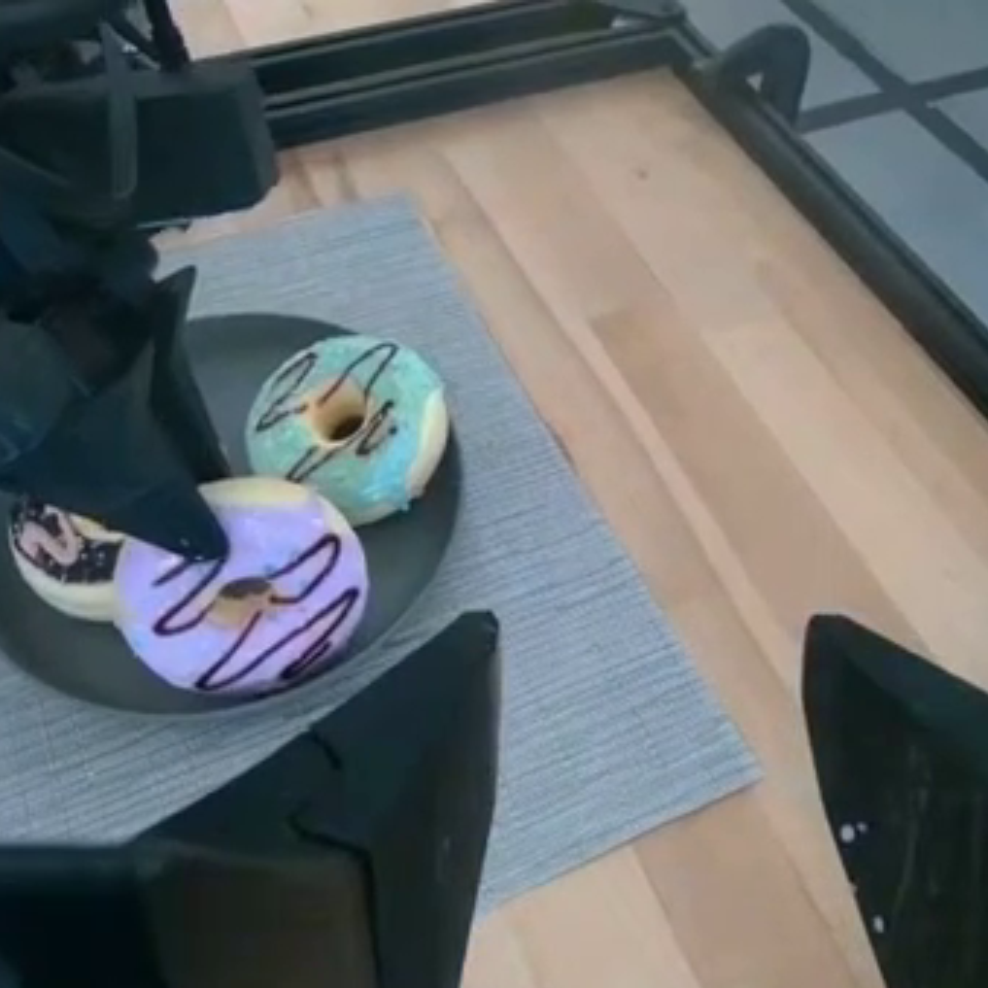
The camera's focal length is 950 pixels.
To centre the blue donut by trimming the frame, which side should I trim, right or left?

Right.

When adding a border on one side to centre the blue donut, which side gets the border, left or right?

Left.

